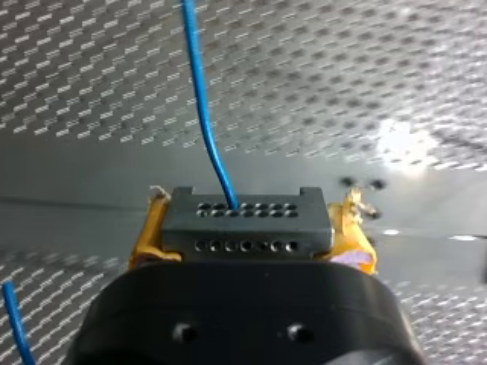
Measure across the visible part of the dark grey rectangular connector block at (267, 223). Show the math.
Actual size ≈ 4.1 cm
Endpoints: (165, 223), (329, 223)
Size in the image = 329 - 165 = 164 px
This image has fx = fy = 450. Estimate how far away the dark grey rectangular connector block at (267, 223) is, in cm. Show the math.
Depth = focal length * actual size / size in the image = 450 * 4.1 / 164 = 11.2 cm
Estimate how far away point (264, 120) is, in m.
0.435
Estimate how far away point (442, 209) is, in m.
0.456
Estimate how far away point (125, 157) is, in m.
0.440
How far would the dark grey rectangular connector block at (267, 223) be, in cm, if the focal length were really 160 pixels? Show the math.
Depth = focal length * actual size / size in the image = 160 * 4.1 / 164 = 4.0 cm
